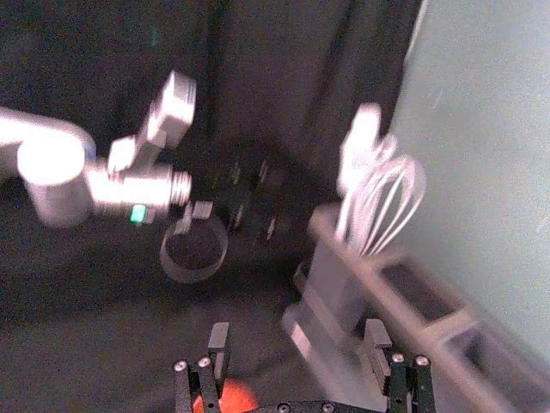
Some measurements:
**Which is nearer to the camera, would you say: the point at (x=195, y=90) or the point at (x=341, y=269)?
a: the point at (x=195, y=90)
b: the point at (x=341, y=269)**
b

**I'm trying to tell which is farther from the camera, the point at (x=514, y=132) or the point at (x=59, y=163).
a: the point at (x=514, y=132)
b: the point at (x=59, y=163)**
a

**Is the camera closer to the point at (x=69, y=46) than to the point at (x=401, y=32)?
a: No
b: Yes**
b

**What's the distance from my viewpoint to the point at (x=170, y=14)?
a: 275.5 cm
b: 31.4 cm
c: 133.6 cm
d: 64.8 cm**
d

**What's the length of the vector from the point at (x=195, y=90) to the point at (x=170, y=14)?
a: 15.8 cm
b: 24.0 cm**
a

